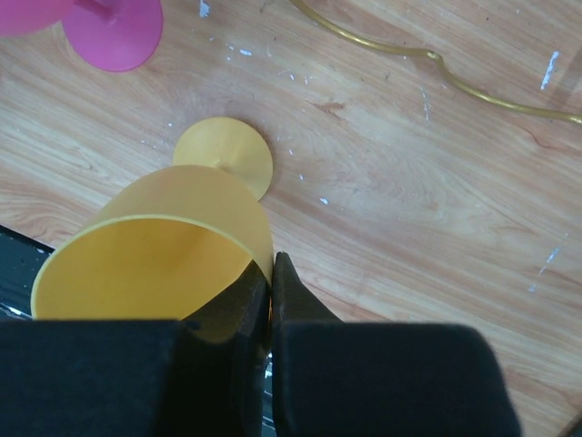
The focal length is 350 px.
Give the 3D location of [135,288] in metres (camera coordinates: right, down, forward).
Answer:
(-0.069, 0.032, 0.159)

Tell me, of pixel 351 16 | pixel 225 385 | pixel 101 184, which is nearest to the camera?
pixel 225 385

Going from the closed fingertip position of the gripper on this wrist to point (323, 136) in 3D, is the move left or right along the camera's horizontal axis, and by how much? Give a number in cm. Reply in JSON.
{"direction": "right", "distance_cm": 3.3}

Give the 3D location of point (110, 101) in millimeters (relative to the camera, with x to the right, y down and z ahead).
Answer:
(-136, -88, 269)

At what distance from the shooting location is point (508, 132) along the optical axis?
10.40 inches

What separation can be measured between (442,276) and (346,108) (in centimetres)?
15.7

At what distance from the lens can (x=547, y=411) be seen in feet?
1.046

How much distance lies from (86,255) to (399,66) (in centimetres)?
23.5

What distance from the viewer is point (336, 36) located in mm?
253

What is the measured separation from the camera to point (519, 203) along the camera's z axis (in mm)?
276

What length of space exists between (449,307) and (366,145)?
6.10 inches

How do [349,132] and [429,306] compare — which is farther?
[429,306]

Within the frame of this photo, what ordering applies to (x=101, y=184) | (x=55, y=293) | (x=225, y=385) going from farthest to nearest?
(x=101, y=184), (x=55, y=293), (x=225, y=385)

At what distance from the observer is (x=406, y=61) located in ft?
0.837

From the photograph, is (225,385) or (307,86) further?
(307,86)

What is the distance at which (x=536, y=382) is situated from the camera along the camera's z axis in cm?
31.2

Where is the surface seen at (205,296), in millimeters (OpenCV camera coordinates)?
(-41, 39, 174)

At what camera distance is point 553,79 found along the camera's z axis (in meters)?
0.254

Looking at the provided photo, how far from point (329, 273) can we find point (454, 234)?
10.5 centimetres

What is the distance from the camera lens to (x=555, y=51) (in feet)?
0.820

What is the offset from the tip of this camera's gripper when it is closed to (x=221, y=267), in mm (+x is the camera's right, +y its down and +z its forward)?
(-28, 7, 33)

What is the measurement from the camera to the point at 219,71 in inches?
10.28

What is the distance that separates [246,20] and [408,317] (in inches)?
10.54

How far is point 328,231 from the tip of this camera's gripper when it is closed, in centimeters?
14.4

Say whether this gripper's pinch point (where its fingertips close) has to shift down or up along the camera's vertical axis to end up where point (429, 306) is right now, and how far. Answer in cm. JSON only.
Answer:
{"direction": "down", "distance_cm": 5.7}

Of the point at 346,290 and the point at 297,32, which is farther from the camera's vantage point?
the point at 346,290

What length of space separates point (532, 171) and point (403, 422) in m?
0.304
